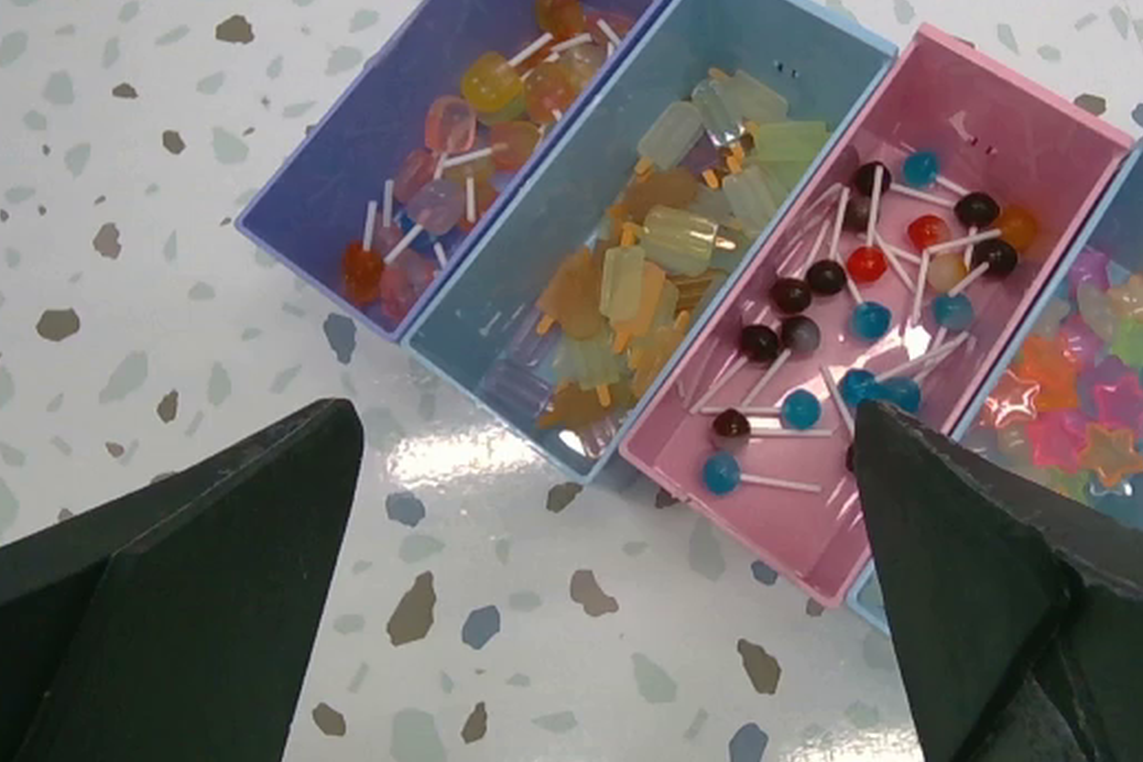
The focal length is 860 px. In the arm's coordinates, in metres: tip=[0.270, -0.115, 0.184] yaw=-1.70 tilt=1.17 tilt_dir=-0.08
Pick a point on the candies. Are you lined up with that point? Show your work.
Candies: at (663, 245)
Where the gripper would land if lowered vertically: (655, 479)
Gap right in the picture: about -0.002 m
Gap up in the picture: about 0.091 m
Picture right, in the arm's axes = (cos(yaw), sin(yaw)) = (cos(-1.70), sin(-1.70)) = (-0.129, -0.992)
Picture up, in the arm's axes = (-sin(yaw), cos(yaw)) = (0.992, -0.129)
Move = gap right * picture right + gap up * picture up = -0.002 * (-0.129, -0.992) + 0.091 * (0.992, -0.129) = (0.091, -0.010) m
New position = tip + move = (0.270, -0.115) + (0.091, -0.010) = (0.361, -0.125) m
Distance to move = sqrt(0.091^2 + (-0.010)^2) = 0.092 m
Lined up (within 0.02 m)? 0.092 >= 0.02, so no
